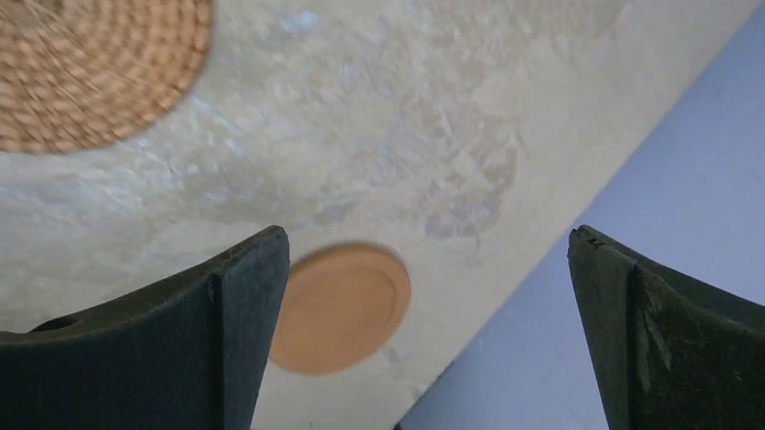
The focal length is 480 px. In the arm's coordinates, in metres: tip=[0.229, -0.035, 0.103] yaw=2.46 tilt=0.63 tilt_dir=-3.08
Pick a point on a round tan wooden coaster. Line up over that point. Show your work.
Round tan wooden coaster: at (347, 290)
Spot straight below the gripper: (331, 130)
Gap right in the picture ≈ 0.000 m
Gap up in the picture ≈ -0.097 m
Picture right, in the arm's axes = (cos(yaw), sin(yaw)) = (cos(2.46), sin(2.46)) = (-0.777, 0.630)
Picture up, in the arm's axes = (-sin(yaw), cos(yaw)) = (-0.630, -0.777)
Move = gap right × picture right + gap up × picture up = 0.000 × (-0.777, 0.630) + (-0.097) × (-0.630, -0.777) = (0.061, 0.075) m
Goal = tip + move = (0.229, -0.035) + (0.061, 0.075) = (0.290, 0.040) m
Distance to move = √(0.061² + 0.075²) = 0.097 m
Lined up to begin with (within 0.02 m)? 0.097 ≥ 0.02, so no
